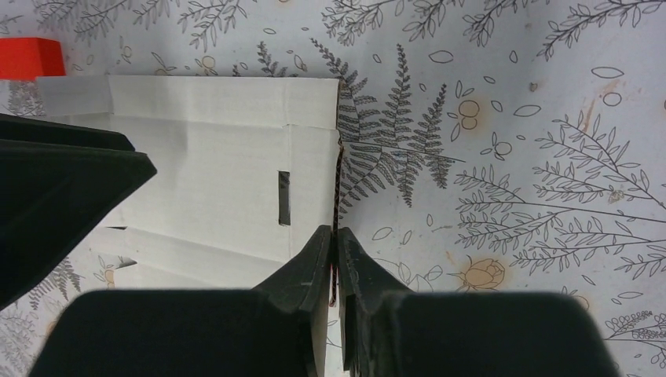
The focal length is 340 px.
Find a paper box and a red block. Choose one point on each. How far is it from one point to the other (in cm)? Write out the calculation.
Paper box: pixel (236, 137), depth ≈ 18.7 cm
Red block: pixel (31, 55), depth ≈ 20.4 cm
Difference across the image ≈ 14.1 cm
Depth difference = 20.4 - 18.7 = 1.7 cm
Distance = √(difference across the image² + depth difference²) = √(14.1² + 1.7²) = 14.2 cm
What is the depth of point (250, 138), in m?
0.185
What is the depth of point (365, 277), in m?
0.087
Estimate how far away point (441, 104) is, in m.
0.160
